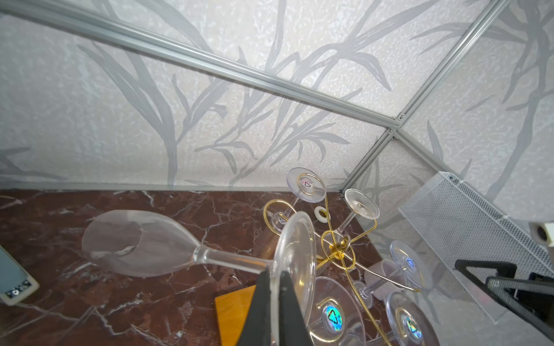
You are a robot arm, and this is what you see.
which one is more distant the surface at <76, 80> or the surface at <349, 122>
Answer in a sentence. My answer is the surface at <349, 122>.
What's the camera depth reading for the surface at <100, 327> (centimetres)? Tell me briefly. Roughly 35.9 cm.
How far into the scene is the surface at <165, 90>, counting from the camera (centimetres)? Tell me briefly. Maybe 46.1 cm.
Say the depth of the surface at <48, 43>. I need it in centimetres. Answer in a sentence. The camera is 34.5 cm from the surface at <48, 43>.
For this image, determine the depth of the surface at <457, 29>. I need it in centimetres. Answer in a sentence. The depth is 61.8 cm.
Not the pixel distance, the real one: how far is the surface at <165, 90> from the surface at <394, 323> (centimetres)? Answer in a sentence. They're about 57.4 cm apart.
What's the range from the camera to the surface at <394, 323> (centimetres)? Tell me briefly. About 21.3 cm.
